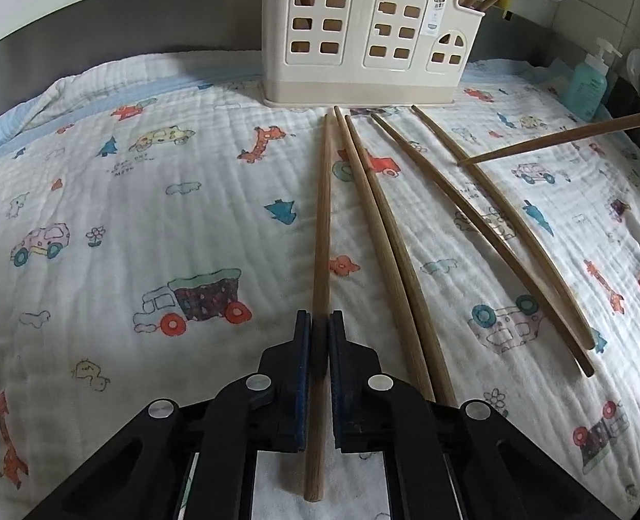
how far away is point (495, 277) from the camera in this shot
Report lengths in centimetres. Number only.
15.4
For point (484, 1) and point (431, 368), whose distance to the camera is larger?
point (484, 1)
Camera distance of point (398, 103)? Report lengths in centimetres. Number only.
25.2
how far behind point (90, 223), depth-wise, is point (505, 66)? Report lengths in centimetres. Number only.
25.9
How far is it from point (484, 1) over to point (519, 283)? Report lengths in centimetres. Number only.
24.2
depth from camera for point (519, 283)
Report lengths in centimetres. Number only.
15.3
